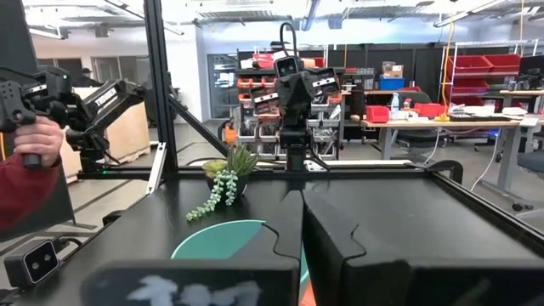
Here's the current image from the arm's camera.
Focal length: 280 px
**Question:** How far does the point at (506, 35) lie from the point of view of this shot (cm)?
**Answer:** 477.8 cm

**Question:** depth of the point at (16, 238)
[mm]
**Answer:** 2012 mm

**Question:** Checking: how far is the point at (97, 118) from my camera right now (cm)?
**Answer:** 78.8 cm

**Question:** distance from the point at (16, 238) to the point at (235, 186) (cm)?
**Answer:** 236.1 cm

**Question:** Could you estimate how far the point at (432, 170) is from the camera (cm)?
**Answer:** 74.8 cm

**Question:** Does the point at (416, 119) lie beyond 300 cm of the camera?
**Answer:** no

